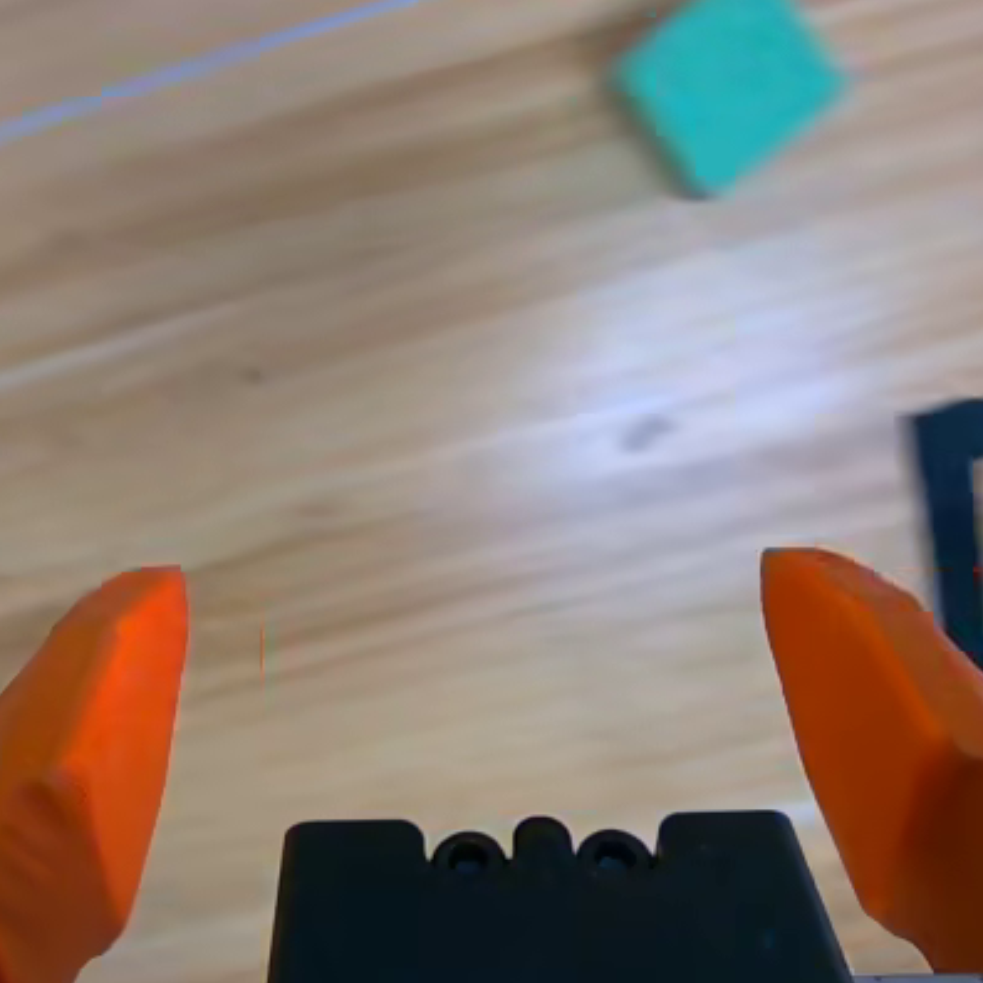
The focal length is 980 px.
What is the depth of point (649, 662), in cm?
33.5
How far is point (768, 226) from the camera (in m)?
0.287
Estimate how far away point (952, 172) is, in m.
0.280
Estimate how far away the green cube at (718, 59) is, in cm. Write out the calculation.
True size ≈ 4.1 cm
Opposite edges: (681, 11), (783, 142)
Apparent size = √((783 - 681)² + (142 - 11)²) = 166 px
Depth = focal length × true size / apparent size = 980 × 4.1 / 166 = 24.2 cm
